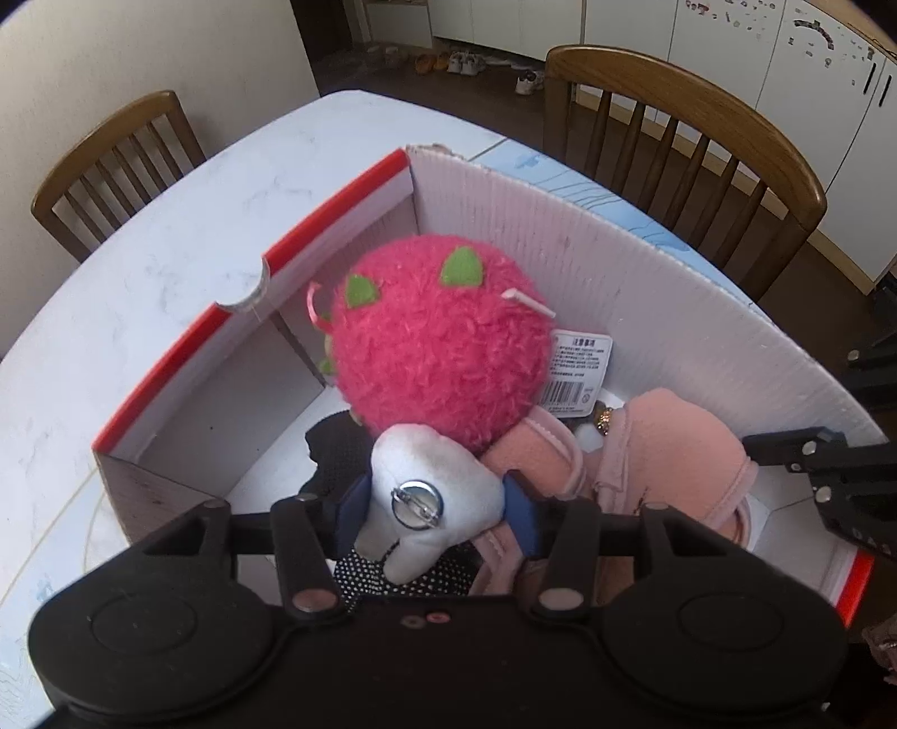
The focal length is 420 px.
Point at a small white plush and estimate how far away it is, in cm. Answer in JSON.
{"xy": [431, 494], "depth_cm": 12.7}
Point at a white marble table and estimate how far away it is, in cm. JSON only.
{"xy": [167, 252], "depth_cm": 32.4}
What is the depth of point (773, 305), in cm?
101.1
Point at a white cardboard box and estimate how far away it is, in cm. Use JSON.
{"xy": [560, 236], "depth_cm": 16.3}
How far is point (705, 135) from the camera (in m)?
0.394
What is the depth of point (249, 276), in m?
0.294
